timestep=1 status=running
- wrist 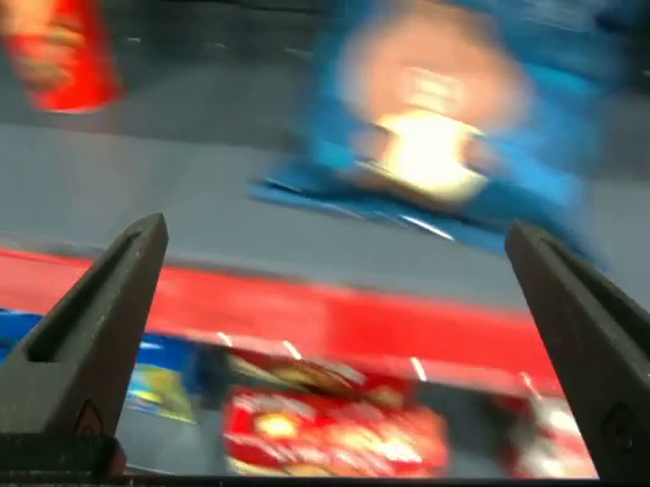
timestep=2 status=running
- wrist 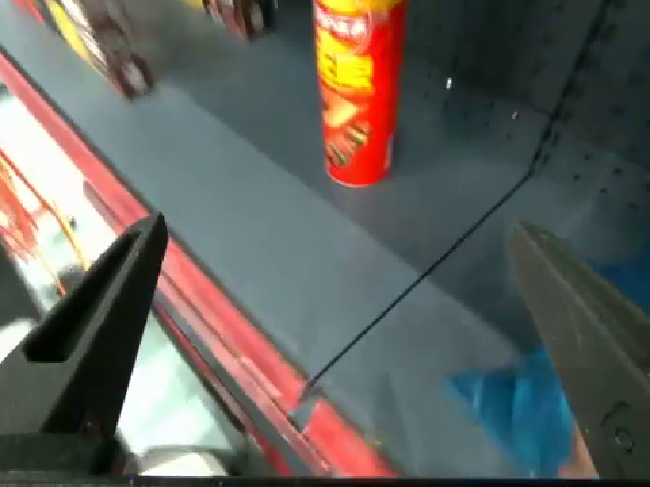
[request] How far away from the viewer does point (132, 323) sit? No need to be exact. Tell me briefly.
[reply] Around 10 centimeters.
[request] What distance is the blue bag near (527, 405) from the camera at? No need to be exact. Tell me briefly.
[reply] I'd estimate 26 centimeters.
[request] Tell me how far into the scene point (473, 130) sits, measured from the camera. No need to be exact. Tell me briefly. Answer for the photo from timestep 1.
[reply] Looks like 25 centimeters.
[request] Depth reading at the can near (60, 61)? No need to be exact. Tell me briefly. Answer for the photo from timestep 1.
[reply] 37 centimeters, roughly.
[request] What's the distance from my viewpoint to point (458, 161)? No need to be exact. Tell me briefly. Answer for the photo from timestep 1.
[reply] I'd say 26 centimeters.
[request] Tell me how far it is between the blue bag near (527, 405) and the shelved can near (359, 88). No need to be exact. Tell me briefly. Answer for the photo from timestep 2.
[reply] approx 26 centimeters
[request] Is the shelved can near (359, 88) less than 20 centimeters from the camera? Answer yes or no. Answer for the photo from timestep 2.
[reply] No.
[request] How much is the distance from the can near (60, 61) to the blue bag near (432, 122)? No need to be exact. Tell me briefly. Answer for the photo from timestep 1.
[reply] About 33 centimeters, straight-line.
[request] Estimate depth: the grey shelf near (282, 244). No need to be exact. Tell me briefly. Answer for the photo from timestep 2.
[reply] The grey shelf near (282, 244) sits about 41 centimeters away.
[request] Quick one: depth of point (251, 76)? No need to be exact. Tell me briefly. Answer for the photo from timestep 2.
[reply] Looks like 56 centimeters.
